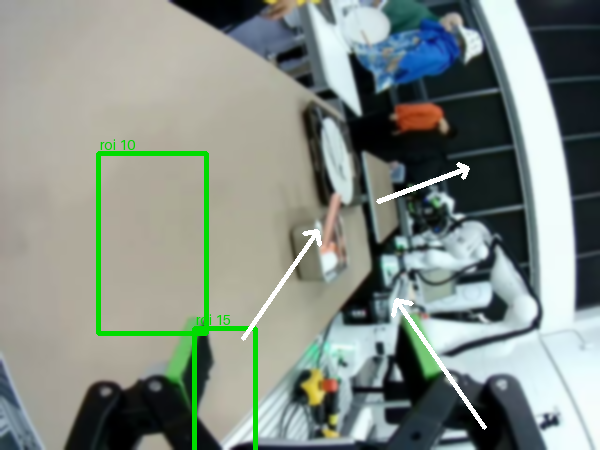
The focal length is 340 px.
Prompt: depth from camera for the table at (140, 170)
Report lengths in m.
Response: 0.327 meters.

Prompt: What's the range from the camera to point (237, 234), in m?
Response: 0.478 meters.

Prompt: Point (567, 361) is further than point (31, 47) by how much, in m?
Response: 2.127 meters.

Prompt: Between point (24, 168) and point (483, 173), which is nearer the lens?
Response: Point (24, 168).

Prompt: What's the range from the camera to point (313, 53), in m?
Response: 1.118 meters.

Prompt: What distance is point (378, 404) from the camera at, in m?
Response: 1.239 meters.

